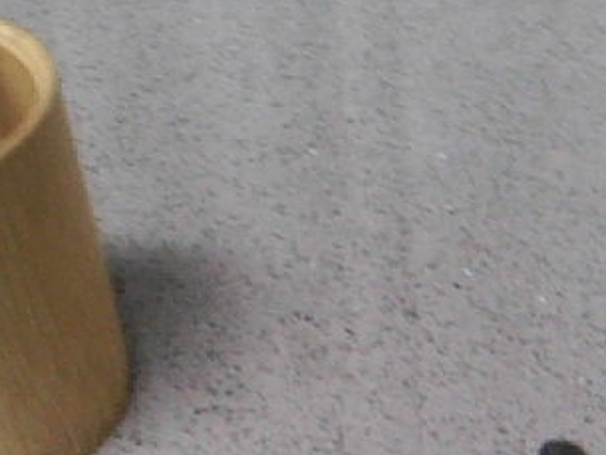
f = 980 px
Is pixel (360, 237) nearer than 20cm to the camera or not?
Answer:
No.
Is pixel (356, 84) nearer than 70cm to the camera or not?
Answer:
Yes.
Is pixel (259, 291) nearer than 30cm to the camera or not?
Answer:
No.
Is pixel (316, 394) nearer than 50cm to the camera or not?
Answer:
Yes.
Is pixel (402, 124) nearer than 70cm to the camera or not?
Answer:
Yes.
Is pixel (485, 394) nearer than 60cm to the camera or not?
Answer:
Yes.
